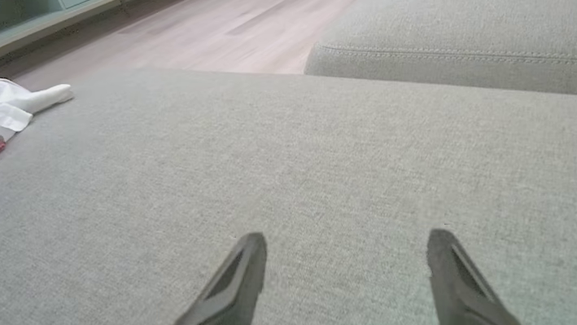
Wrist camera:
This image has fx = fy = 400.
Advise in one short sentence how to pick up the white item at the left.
Pinch a raised fold of the soft cloth gently between the fingers and lift it slowly.
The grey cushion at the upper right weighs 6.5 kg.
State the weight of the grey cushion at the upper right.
6.5 kg
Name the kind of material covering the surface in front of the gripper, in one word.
Fabric
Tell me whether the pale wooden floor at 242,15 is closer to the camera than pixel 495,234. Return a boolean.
False
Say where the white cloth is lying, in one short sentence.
It is lying on the grey upholstered surface, at the left edge of the view.
